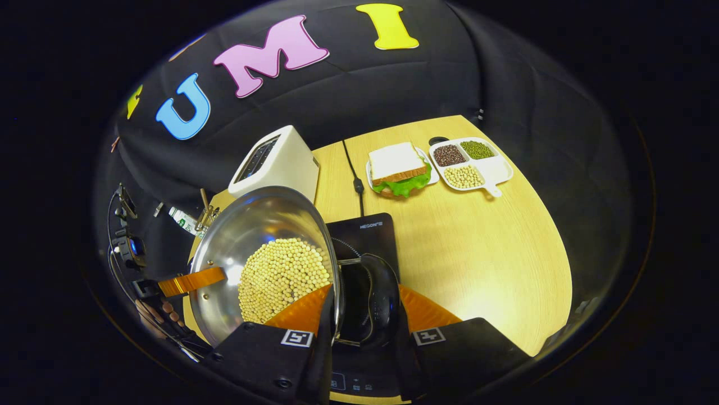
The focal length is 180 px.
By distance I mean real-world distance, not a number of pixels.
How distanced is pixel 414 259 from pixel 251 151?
44.8cm

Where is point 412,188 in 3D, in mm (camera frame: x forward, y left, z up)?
(297, -89, 37)

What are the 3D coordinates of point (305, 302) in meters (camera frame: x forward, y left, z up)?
(0.102, 0.037, -0.073)

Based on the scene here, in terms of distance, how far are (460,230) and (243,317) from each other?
0.37m

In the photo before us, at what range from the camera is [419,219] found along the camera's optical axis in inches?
11.42

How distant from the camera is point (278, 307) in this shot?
0.569 ft

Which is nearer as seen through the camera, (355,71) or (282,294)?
(282,294)

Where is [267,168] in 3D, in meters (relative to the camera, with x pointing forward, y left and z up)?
(0.278, 0.161, 0.077)

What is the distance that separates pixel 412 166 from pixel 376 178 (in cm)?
6.9

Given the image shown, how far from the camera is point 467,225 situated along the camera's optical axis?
0.25 m

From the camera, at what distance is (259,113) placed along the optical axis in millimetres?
506

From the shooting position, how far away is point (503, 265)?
0.19m

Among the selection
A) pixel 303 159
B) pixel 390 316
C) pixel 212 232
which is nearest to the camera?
pixel 390 316

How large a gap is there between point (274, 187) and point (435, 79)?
27.22 inches

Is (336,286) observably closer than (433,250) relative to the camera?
Yes

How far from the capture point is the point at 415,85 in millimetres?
487

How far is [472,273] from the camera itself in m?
0.20

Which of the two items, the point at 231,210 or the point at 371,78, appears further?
the point at 371,78

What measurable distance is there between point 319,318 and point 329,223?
216mm

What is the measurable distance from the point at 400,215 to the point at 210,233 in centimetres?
33.0

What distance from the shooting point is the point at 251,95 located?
0.43 meters

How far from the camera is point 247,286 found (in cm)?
20.9

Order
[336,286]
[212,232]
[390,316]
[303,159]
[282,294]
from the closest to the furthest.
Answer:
[390,316]
[336,286]
[282,294]
[212,232]
[303,159]
